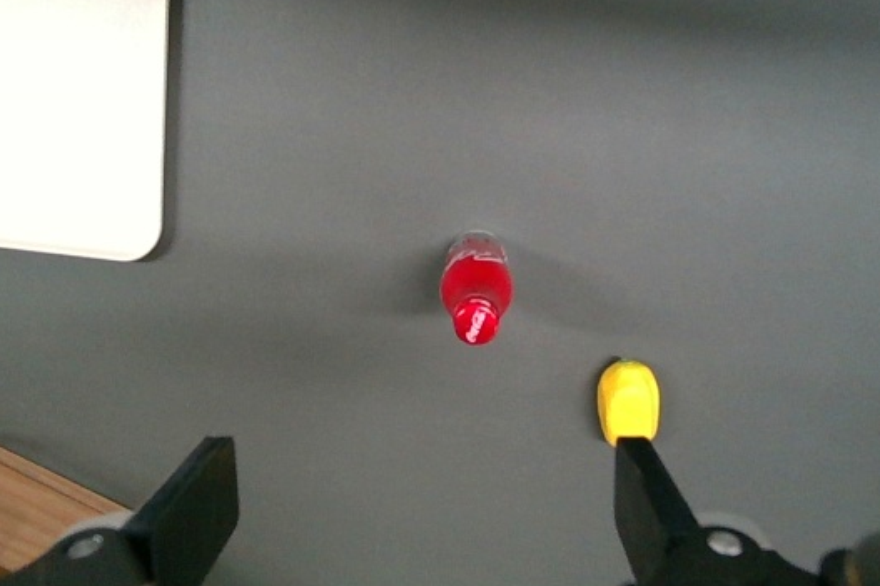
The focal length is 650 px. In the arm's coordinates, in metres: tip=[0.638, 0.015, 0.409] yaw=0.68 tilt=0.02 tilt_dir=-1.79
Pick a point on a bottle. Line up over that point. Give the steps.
Bottle: at (475, 286)
Spot straight below the gripper: (458, 221)
Gap right in the picture ≈ 0.013 m
Gap up in the picture ≈ -0.022 m
Picture right, in the arm's axes = (cos(yaw), sin(yaw)) = (cos(0.68), sin(0.68)) = (0.778, 0.629)
Picture up, in the arm's axes = (-sin(yaw), cos(yaw)) = (-0.629, 0.778)
Move = gap right * picture right + gap up * picture up = 0.013 * (0.778, 0.629) + (-0.022) * (-0.629, 0.778) = (0.024, -0.009) m
New position = tip + move = (0.638, 0.015) + (0.024, -0.009) = (0.662, 0.006) m
Length of the move = sqrt(0.024^2 + (-0.009)^2) = 0.026 m
Lined up already (within 0.02 m)? 0.026 >= 0.02, so no
